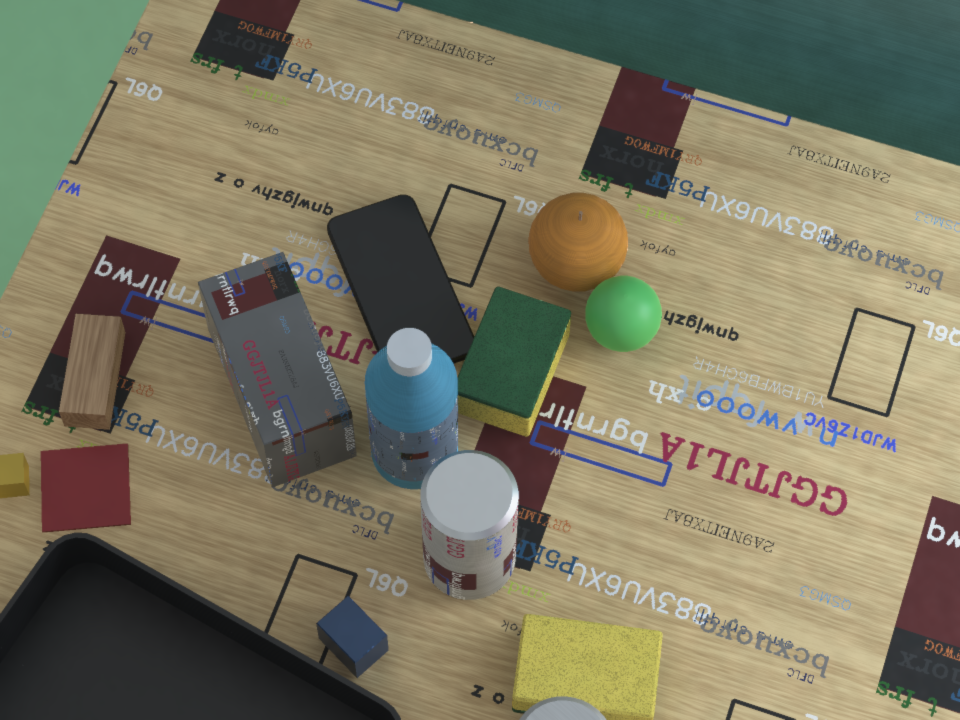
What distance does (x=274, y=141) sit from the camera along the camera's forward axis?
182.2 cm

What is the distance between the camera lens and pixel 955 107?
187.0 centimetres

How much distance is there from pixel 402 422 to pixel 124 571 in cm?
23.1

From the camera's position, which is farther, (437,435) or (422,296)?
(422,296)

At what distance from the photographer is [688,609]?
65.03 inches

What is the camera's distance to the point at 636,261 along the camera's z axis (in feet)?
5.826

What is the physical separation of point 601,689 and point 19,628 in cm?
41.0

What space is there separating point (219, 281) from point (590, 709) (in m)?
0.425

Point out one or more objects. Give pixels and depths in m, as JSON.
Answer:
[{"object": "bottle", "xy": [411, 407], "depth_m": 1.580}, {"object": "tile", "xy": [85, 488], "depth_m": 1.689}]

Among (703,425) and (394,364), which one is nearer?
(394,364)

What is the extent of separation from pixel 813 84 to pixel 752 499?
1.318ft

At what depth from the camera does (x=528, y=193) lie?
5.911 ft

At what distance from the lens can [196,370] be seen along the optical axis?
1733 mm

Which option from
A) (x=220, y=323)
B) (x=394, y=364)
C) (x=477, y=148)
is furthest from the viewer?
(x=477, y=148)

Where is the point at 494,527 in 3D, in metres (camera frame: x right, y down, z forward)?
(0.010, 0.112, 1.549)

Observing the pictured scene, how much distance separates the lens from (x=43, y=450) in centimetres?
170.4

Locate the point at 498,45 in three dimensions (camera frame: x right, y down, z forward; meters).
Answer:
(0.015, -0.252, 1.862)

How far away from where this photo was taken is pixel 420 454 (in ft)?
5.369
